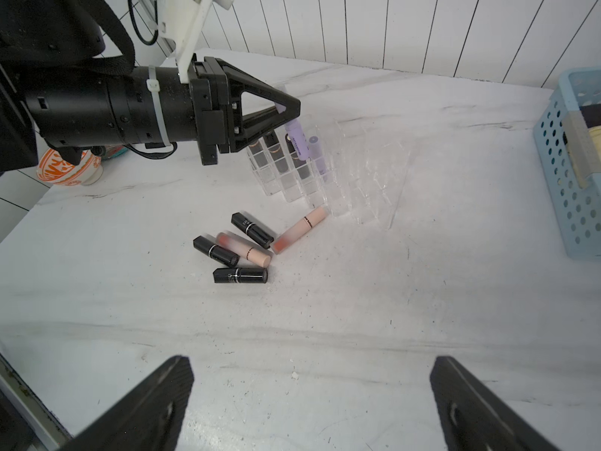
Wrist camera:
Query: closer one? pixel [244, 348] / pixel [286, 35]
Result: Pixel [244, 348], it seems.
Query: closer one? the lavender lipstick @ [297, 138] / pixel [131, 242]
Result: The lavender lipstick @ [297, 138], it seems.
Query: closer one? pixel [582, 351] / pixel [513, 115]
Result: Pixel [582, 351], it seems.
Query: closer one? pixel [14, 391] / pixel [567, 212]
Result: Pixel [567, 212], it seems.
